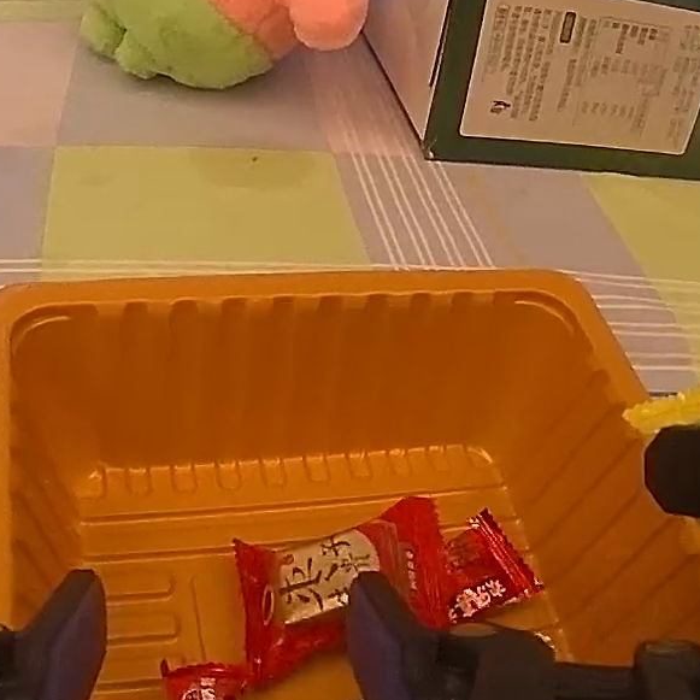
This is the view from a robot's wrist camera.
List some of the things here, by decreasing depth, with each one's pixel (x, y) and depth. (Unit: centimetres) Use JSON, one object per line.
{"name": "red candy packet", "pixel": [487, 572], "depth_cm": 29.1}
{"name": "red candy packet", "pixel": [294, 599], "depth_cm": 26.1}

